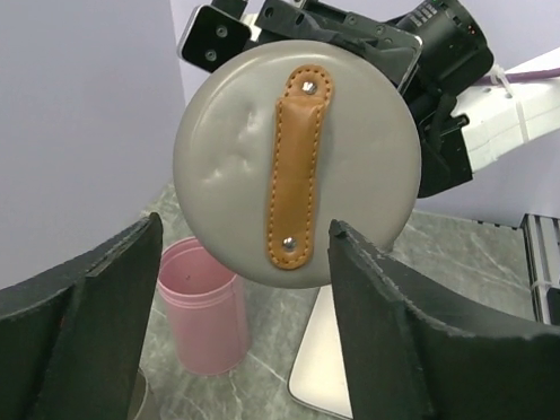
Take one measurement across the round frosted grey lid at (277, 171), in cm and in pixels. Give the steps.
Real span: about 10.4 cm
Endpoints: (189, 226), (400, 97)
Span in the image = sqrt((400 - 189)^2 + (226 - 97)^2) = 247 px
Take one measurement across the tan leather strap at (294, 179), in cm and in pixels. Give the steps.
Real span: about 8.3 cm
Endpoints: (283, 267), (309, 66)
Span in the image = sqrt((309 - 283)^2 + (267 - 66)^2) = 203 px
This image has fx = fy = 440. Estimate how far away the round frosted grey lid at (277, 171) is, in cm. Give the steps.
Depth = focal length * real span / span in the image = 440 * 10.4 / 247 = 18.5 cm
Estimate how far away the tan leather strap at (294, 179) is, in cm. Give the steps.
Depth = focal length * real span / span in the image = 440 * 8.3 / 203 = 18.0 cm
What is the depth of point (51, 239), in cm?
68.8
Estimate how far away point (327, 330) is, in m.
0.61
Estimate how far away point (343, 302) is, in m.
0.12
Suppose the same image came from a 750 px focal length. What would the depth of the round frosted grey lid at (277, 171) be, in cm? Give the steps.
Depth = focal length * real span / span in the image = 750 * 10.4 / 247 = 31.6 cm
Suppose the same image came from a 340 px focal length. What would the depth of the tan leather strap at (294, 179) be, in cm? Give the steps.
Depth = focal length * real span / span in the image = 340 * 8.3 / 203 = 13.9 cm
